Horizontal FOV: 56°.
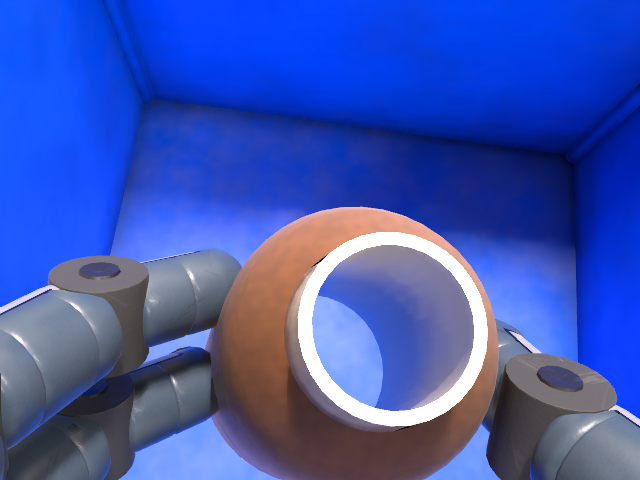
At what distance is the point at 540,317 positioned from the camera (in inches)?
18.51

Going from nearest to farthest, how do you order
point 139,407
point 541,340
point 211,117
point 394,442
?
1. point 394,442
2. point 139,407
3. point 541,340
4. point 211,117

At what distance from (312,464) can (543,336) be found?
418 mm

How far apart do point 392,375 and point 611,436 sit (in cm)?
8.1

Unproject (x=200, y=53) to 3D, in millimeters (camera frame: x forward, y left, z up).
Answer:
(433, 87, 135)

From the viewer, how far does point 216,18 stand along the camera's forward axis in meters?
0.394

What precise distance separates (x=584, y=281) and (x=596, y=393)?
40.2cm

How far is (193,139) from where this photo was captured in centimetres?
49.4

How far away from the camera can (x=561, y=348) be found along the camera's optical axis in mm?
464

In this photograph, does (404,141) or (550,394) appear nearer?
(550,394)

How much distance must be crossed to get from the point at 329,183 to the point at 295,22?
0.142 metres

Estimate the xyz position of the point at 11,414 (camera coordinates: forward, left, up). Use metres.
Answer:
(0.076, 0.039, -0.022)

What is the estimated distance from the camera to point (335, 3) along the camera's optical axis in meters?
0.367

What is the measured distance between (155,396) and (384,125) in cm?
41.8

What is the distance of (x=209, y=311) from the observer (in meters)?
0.111

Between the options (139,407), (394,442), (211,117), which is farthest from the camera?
(211,117)

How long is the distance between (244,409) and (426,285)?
3.5cm

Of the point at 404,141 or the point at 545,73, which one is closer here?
the point at 545,73

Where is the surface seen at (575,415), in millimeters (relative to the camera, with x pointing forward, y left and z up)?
(94, -40, -28)

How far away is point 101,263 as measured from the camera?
104mm

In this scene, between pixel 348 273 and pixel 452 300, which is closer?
pixel 452 300

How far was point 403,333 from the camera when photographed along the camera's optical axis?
140 mm

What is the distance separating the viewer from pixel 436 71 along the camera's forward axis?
422 millimetres
